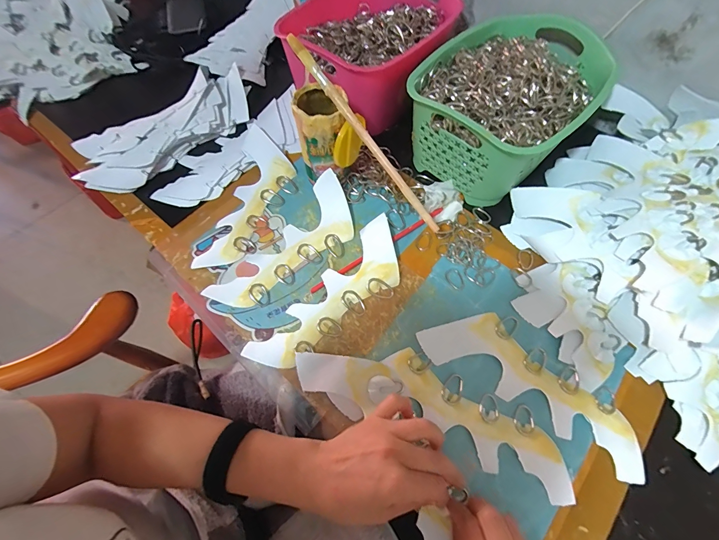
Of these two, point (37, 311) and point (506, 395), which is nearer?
point (506, 395)

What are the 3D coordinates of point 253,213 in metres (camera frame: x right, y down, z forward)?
(-0.143, -0.076, 0.451)

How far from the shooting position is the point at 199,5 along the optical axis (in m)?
0.697

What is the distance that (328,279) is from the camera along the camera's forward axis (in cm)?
41.0

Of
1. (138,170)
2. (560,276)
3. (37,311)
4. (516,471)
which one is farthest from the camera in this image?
(37,311)

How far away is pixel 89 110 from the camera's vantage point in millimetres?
623

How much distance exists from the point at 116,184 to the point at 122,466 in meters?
0.370

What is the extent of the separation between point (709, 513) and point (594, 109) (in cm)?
41.6

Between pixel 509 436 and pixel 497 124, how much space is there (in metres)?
0.341

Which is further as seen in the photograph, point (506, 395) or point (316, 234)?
point (316, 234)

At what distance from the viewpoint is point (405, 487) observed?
258 millimetres

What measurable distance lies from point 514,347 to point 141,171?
541mm

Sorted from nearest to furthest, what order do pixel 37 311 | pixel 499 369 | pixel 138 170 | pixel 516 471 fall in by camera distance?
pixel 516 471, pixel 499 369, pixel 138 170, pixel 37 311

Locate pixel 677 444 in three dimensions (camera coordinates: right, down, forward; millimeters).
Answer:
(314, 172, 329)

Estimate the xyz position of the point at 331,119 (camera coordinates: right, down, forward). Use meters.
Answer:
(-0.032, -0.171, 0.378)

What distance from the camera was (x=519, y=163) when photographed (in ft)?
1.280

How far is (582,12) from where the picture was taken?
0.456m

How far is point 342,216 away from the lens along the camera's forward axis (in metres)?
0.438

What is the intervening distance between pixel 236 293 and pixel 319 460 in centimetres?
20.9

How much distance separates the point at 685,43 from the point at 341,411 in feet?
1.980

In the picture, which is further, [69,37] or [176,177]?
[69,37]

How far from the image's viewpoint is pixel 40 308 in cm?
119.8

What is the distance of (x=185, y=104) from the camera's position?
0.517m
